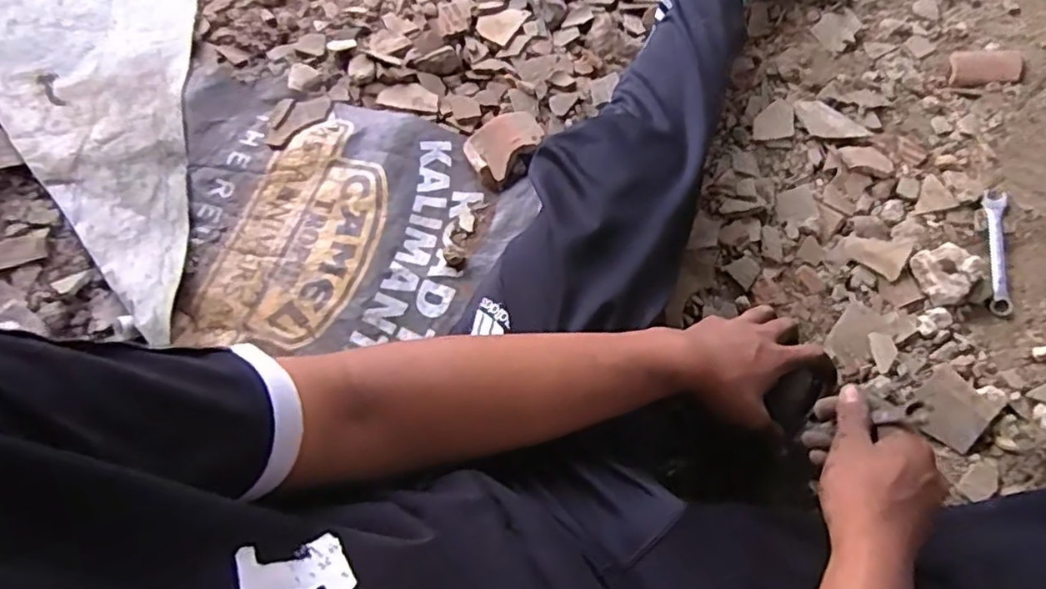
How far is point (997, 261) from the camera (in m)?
0.74
